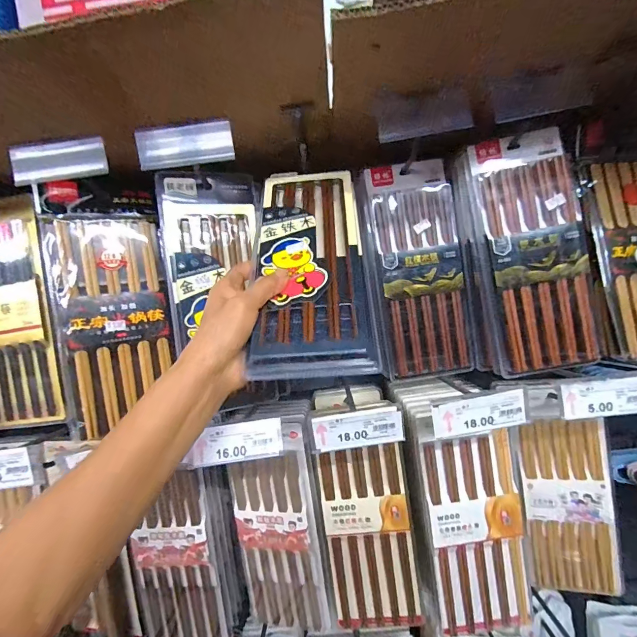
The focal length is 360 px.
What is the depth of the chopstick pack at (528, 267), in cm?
44.7
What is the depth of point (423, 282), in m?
0.482
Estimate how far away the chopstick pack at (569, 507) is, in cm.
48.6
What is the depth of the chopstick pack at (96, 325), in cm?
44.5
